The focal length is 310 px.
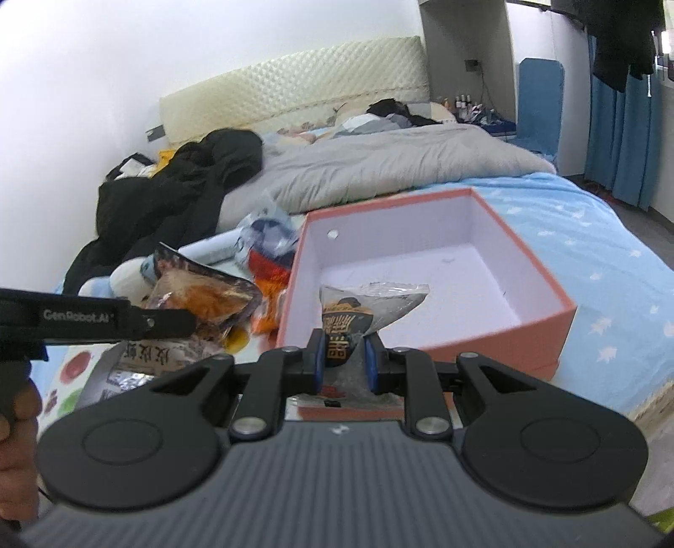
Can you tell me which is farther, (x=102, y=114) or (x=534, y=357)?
(x=102, y=114)

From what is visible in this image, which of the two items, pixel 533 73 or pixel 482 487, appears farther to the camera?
pixel 533 73

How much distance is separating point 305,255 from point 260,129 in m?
1.658

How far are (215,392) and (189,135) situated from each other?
2177 millimetres

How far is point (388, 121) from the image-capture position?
1255mm

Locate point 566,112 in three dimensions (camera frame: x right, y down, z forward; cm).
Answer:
(147.1, -97.3, 148.0)

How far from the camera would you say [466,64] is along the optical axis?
1.677 metres

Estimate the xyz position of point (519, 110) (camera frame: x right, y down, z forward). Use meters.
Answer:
(1.039, -0.881, 1.458)

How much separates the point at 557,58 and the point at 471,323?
6.434 ft

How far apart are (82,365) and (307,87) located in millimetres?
1853

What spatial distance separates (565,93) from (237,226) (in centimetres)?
207.1

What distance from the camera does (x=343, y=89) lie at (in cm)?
174.8

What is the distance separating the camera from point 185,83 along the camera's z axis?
5.505 ft

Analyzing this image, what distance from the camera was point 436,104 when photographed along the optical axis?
1543mm

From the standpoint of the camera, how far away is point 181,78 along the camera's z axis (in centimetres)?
165.5

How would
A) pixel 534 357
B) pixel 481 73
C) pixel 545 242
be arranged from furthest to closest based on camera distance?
pixel 481 73, pixel 545 242, pixel 534 357

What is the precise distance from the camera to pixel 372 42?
5.250ft

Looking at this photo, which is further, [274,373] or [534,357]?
[534,357]

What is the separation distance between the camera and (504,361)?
26.5 cm

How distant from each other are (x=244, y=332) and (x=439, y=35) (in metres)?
2.081

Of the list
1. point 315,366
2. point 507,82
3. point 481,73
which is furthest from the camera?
point 481,73

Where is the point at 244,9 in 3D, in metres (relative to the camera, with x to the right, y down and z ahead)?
(-0.633, -1.623, 1.454)

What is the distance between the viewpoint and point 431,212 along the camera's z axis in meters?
0.537
